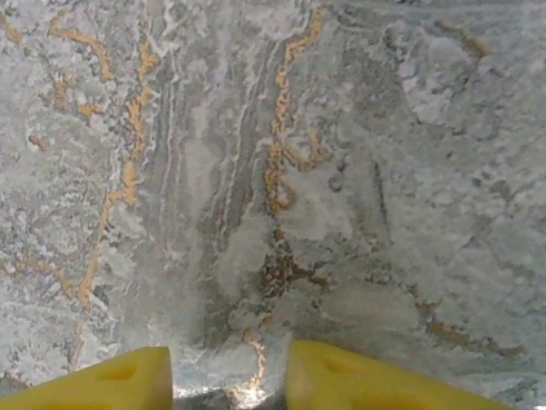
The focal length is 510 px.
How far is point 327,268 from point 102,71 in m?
0.05

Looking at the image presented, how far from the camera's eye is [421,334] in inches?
3.49

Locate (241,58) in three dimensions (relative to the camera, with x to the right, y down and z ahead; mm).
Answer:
(-5, -24, 81)

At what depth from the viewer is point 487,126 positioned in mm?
76

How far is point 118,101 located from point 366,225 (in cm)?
4.9

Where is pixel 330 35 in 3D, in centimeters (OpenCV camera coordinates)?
(0.9, -2.6, 7.7)

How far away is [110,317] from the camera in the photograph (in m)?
0.10

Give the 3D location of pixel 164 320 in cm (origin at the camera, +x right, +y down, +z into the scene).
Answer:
(-2.2, 2.3, 10.0)

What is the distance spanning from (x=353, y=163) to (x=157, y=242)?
40 mm

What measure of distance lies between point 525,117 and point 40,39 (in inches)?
3.23

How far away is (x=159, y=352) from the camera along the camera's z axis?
0.283ft

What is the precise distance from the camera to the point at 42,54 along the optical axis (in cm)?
8.9

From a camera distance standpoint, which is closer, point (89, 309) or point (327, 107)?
point (327, 107)

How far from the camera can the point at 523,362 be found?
0.09 metres

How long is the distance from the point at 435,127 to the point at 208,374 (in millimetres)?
63

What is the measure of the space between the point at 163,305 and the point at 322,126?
4.7 cm

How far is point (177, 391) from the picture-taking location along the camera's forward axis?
105 mm

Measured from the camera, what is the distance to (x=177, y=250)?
95 millimetres

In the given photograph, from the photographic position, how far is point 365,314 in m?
0.09

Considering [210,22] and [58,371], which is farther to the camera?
[58,371]
